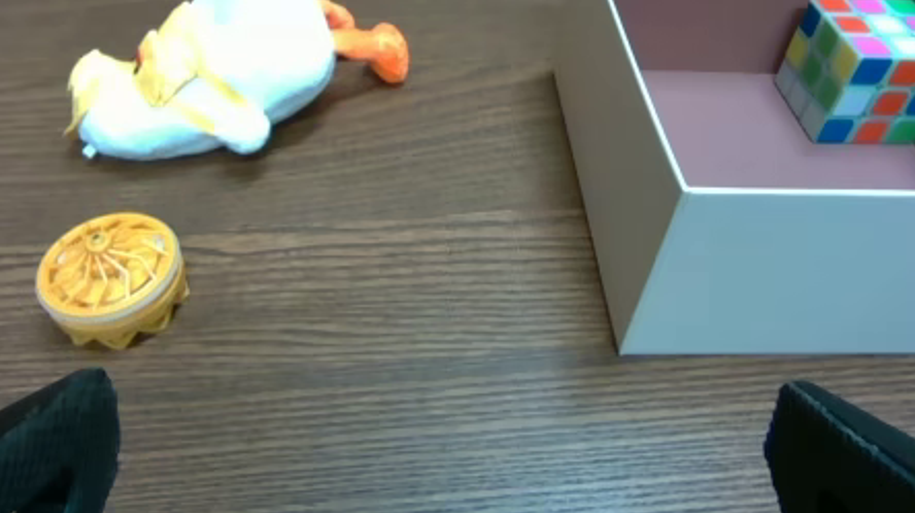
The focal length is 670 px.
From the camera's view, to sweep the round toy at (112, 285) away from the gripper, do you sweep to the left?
yes

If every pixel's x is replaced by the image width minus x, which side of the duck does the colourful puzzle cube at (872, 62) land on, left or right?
left

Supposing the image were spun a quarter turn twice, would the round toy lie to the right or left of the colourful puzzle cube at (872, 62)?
right

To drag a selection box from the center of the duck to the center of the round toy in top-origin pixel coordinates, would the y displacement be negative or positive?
positive

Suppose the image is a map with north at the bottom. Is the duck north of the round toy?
no

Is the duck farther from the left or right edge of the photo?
right

